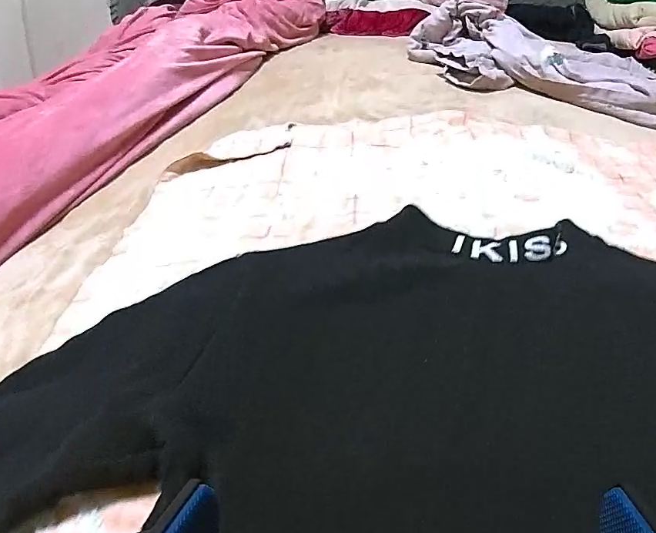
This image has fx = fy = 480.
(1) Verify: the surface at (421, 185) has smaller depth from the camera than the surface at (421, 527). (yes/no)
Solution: no
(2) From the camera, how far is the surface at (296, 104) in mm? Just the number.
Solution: 782
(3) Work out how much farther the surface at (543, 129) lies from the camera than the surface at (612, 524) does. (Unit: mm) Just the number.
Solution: 528
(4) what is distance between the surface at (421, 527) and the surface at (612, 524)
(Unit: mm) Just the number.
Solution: 108
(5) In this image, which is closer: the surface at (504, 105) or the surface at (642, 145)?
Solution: surface at (642, 145)
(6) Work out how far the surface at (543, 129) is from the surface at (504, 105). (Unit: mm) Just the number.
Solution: 133
